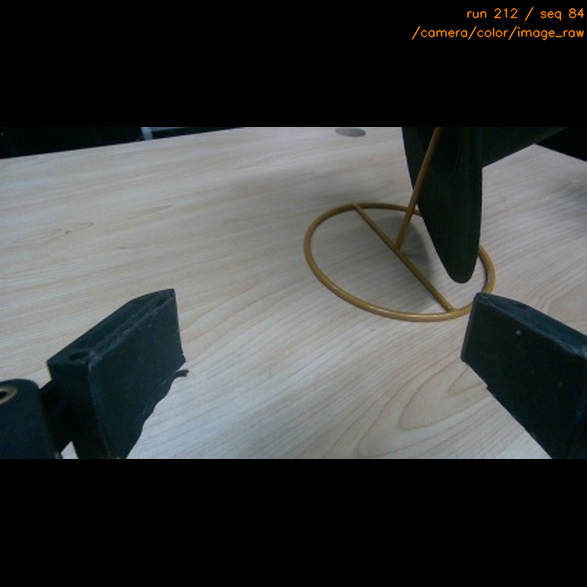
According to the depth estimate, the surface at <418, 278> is 0.236 m from the camera.
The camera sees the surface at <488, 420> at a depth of 0.159 m.
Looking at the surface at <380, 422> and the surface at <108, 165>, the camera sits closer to the surface at <380, 422>.
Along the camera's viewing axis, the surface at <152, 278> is 0.227 m out.
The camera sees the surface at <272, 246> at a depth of 0.260 m.
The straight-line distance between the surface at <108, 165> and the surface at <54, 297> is 0.228 m.
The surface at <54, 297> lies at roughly 0.210 m from the camera.
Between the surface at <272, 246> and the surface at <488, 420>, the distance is 0.192 m.
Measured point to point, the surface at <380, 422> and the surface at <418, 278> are 0.124 m apart.
